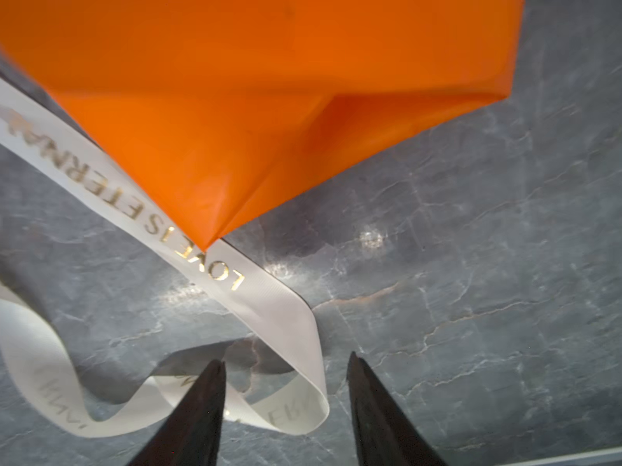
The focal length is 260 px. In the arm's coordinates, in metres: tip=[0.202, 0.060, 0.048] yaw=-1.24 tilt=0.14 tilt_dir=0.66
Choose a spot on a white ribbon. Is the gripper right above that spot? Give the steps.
White ribbon: pixel (14, 120)
Going straight down, the gripper lands at: (287, 305)
Offset right in the picture ~ -0.112 m
Offset up in the picture ~ 0.082 m
Picture right, in the arm's axes = (cos(yaw), sin(yaw)) = (cos(-1.24), sin(-1.24)) = (0.325, -0.946)
Picture up, in the arm's axes = (-sin(yaw), cos(yaw)) = (0.946, 0.325)
Move = offset right * picture right + offset up * picture up = -0.112 * (0.325, -0.946) + 0.082 * (0.946, 0.325) = (0.041, 0.133) m
New position = tip + move = (0.202, 0.060) + (0.041, 0.133) = (0.243, 0.193) m
Length of the move = sqrt(0.041**2 + 0.133**2) = 0.139 m
Lined up (within 0.02 m)? 0.139 >= 0.02, so no
